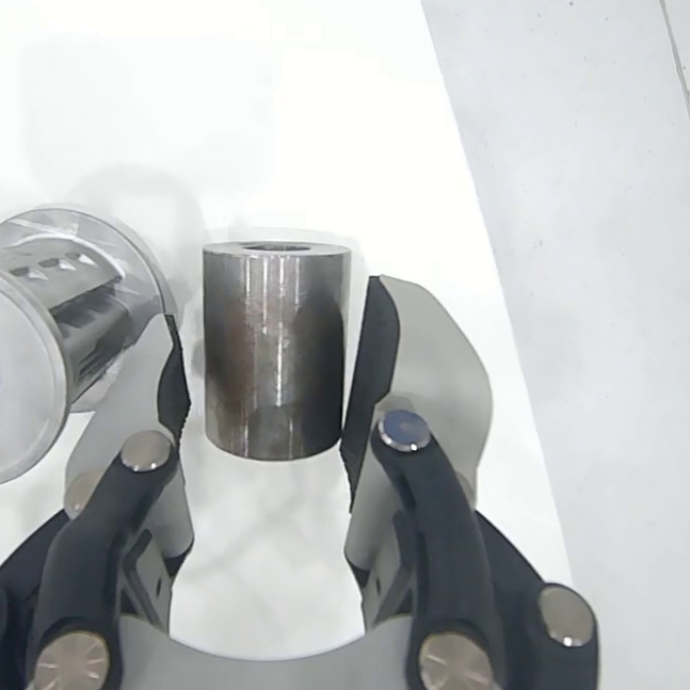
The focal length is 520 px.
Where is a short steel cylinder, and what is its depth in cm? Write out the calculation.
Location: (273, 298)
Edge pixels: (205, 350), (345, 350)
Size in pixels = 345 - 205 = 140 px
Real size ≈ 3.1 cm
Depth = focal length * real size / size in pixels = 520 * 3.1 / 140 = 11.5 cm
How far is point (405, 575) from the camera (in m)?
0.072
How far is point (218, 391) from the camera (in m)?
0.118
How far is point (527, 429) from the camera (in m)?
0.158
